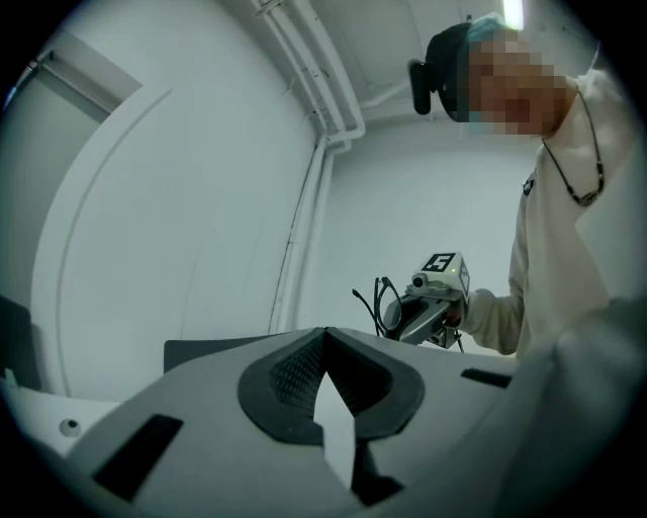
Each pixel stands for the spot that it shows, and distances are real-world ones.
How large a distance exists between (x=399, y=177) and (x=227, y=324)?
173.1 centimetres

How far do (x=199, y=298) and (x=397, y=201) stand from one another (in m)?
1.496

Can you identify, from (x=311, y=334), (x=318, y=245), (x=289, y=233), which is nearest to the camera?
(x=311, y=334)

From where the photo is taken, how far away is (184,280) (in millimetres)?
465

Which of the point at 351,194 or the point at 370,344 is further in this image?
the point at 351,194

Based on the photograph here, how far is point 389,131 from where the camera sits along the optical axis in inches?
61.34

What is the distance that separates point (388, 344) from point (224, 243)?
29.75 inches

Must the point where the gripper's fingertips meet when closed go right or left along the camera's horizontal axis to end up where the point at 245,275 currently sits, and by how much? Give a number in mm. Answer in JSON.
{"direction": "left", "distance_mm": 417}

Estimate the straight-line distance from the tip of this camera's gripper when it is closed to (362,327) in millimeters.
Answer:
1019

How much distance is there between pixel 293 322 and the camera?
1.000 metres

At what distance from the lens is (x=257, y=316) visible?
79.6cm

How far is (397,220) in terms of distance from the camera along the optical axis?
45.70 inches

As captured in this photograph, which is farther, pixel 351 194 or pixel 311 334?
pixel 351 194

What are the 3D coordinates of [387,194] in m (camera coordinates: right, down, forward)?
(0.579, -0.544, 1.274)

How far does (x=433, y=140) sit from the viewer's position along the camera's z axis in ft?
4.137

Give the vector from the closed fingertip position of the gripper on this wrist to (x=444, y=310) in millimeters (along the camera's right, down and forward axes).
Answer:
(167, 27, 71)

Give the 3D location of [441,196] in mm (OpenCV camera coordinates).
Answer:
(1000, -493, 1067)

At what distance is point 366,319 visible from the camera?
0.995 metres

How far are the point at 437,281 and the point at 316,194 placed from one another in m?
1.419

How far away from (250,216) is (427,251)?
3.911ft

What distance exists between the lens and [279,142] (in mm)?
929

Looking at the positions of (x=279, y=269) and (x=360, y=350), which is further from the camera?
(x=279, y=269)

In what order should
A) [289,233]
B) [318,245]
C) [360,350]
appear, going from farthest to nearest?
[318,245] > [289,233] > [360,350]

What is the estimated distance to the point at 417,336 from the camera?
0.165 metres

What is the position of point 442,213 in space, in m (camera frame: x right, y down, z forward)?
(0.952, -0.327, 1.027)

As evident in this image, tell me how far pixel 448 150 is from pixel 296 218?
5.679 ft

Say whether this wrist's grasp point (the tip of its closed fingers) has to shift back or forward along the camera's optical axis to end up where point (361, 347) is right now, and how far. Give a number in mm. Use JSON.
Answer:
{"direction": "back", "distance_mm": 36}
